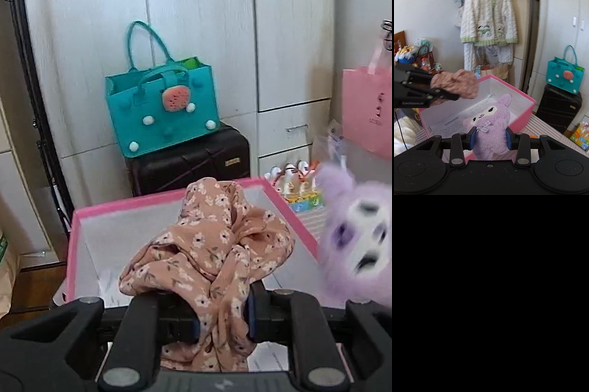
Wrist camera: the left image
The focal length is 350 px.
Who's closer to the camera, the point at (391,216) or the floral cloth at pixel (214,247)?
The floral cloth at pixel (214,247).
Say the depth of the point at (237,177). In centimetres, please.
Around 105.5 centimetres.
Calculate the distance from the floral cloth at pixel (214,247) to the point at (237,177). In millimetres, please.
Around 934 millimetres.
